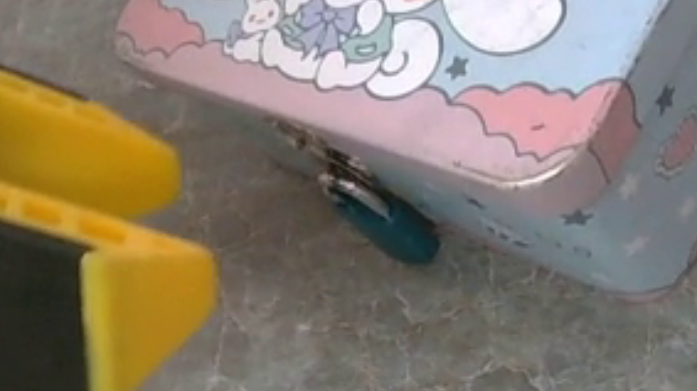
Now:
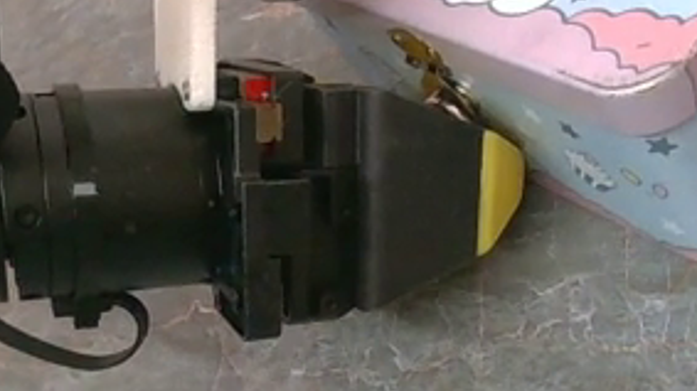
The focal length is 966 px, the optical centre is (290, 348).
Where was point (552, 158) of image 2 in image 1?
moved
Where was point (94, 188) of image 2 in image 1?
moved
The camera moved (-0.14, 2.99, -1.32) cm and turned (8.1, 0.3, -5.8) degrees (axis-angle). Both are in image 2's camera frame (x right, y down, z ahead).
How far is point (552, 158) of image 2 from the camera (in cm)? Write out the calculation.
In image 1: it moved, so can't triangulate
Estimated depth ≈ 27.0 cm
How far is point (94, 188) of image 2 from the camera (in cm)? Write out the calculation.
In image 1: it moved, so can't triangulate
Estimated depth ≈ 24.0 cm
